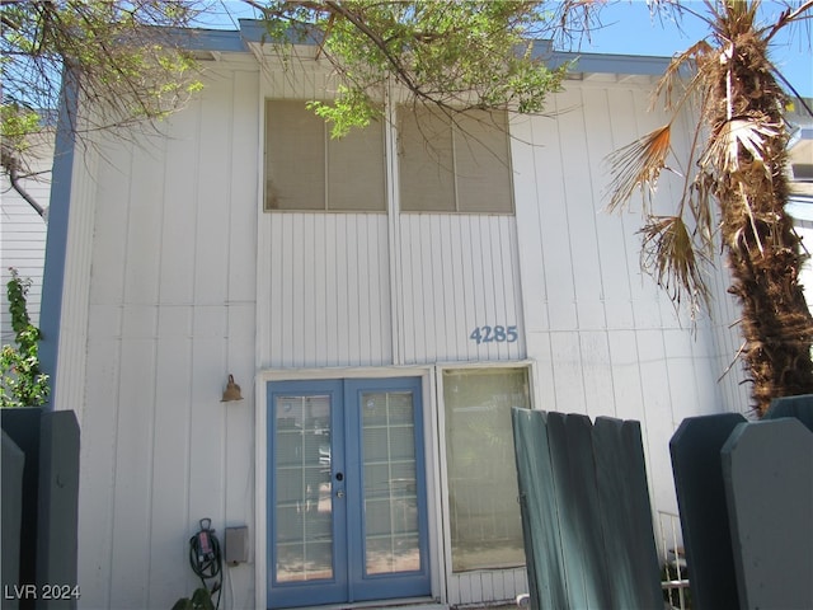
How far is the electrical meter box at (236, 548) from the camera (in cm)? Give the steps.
Opposite edges: (236, 525), (236, 566)
Actual size ≈ 40.5 cm
Apparent size = 566 - 525 = 41 px
Focal length ≈ 580 px
Distance = focal length · actual size / apparent size = 580 · 40.5 / 41 = 572.9 cm
